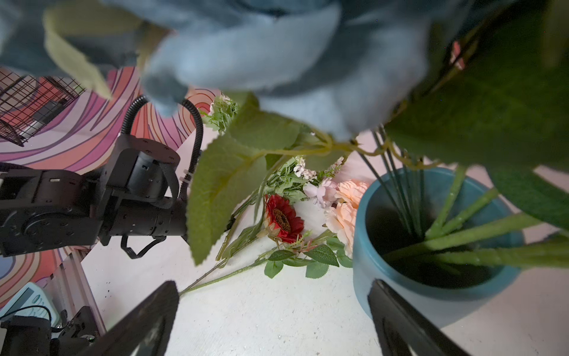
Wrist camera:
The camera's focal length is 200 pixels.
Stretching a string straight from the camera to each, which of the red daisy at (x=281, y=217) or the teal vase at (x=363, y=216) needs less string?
The teal vase

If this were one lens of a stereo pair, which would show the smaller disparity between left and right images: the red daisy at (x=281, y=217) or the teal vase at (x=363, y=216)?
The red daisy

